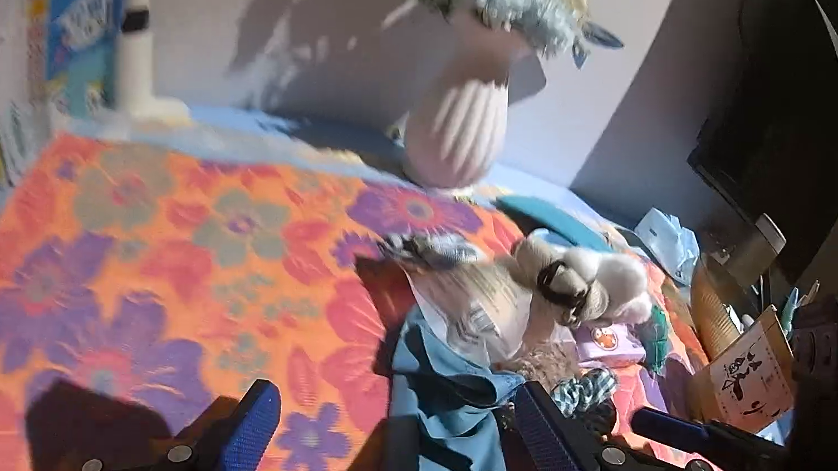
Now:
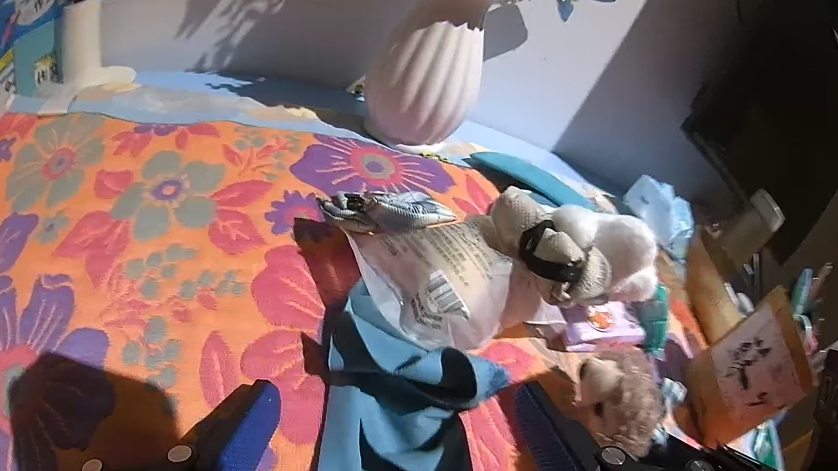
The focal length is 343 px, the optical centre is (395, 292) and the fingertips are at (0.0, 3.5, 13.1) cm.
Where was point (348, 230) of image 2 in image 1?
[406, 269]
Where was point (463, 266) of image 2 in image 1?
[494, 297]
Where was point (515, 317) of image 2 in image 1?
[535, 336]
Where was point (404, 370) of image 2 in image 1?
[452, 377]
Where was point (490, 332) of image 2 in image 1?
[516, 348]
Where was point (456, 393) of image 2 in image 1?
[488, 396]
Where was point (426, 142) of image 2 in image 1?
[459, 186]
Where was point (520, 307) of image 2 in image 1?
[539, 329]
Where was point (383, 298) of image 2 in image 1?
[434, 321]
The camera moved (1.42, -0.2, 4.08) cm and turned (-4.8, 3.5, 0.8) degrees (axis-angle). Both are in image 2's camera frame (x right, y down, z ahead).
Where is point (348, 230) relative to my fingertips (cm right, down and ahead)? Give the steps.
In image 1: (406, 269)
Lens distortion: small
Without the rotation = (406, 269) rotated by (4.8, -3.5, -0.8) degrees = (385, 240)
Parallax in x = 385 - 348 = 37 px
Pixels from centre = 385 - 395 = -10 px
Depth = (focal length * move right - pixels from centre * move ahead) / parallax = (343 * 1.42 - (-10) * 4.08) / 37 = (487.06 - (-40.8)) / 37 = 527.86 / 37 = 14.3 cm
Right of the camera = (x - centre x) * depth / focal length = (348 - 395) * 14.3 / 343 = -2.0 cm
Down from the camera = (y - centre y) * depth / focal length = (230 - 292) * 14.3 / 343 = -2.6 cm
Offset = (right, down, depth) - fingertips = (-2.0, -2.6, 14.3) - (0.0, 3.5, 13.1) = (-2.0, -6.1, 1.2) cm
Between the fingers? no
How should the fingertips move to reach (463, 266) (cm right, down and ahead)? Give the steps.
In image 1: (494, 297)
Lens distortion: too large to triangulate
Depth by eye: about 13.3 cm
Right of the camera = (x - centre x) * depth / focal length = (463 - 395) * 13.3 / 343 = 2.6 cm
Down from the camera = (y - centre y) * depth / focal length = (266 - 292) * 13.3 / 343 = -1.0 cm
Offset = (right, down, depth) - fingertips = (2.6, -1.0, 13.3) - (0.0, 3.5, 13.1) = (2.6, -4.5, 0.2) cm
Between the fingers? no
